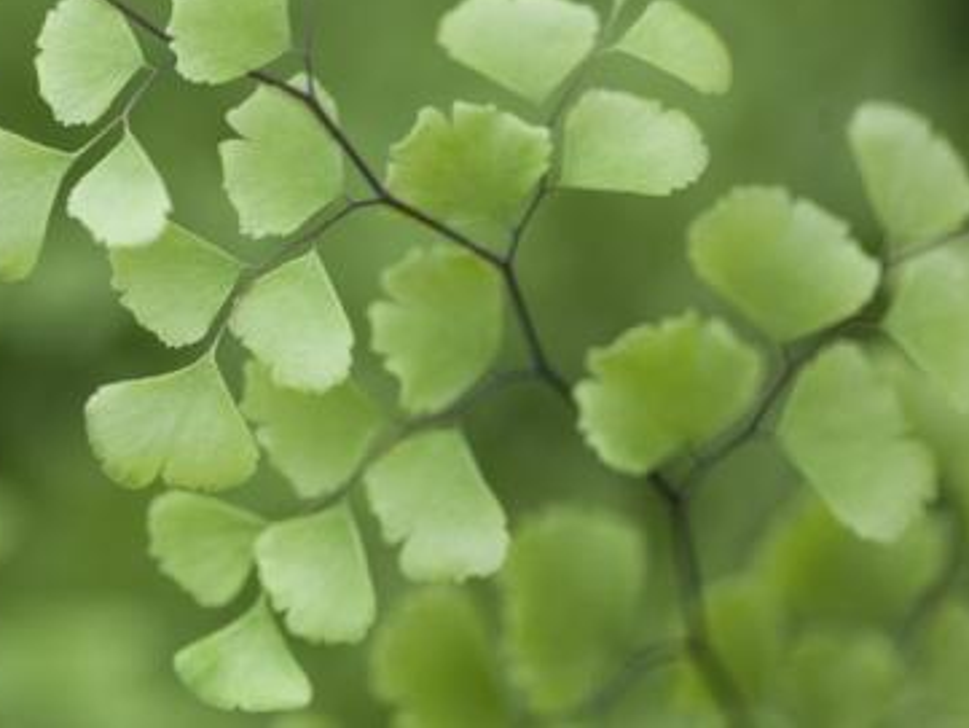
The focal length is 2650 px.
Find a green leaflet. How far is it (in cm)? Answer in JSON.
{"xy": [782, 261], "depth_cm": 17.0}
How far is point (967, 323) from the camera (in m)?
0.17
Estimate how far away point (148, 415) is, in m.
0.16
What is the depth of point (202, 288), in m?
0.16
